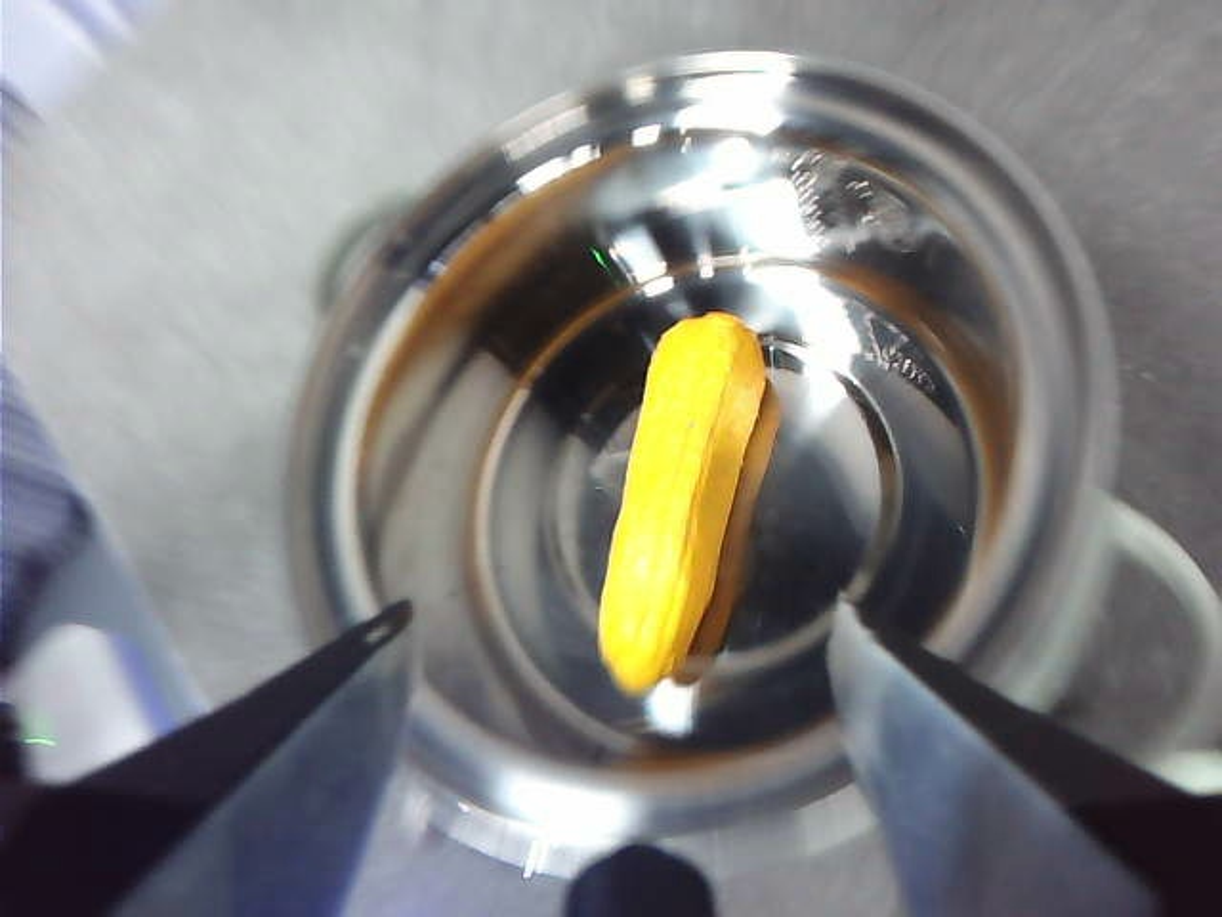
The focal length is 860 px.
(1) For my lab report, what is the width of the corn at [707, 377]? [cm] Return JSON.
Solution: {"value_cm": 3.7}
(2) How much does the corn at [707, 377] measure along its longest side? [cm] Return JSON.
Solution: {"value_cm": 13.5}
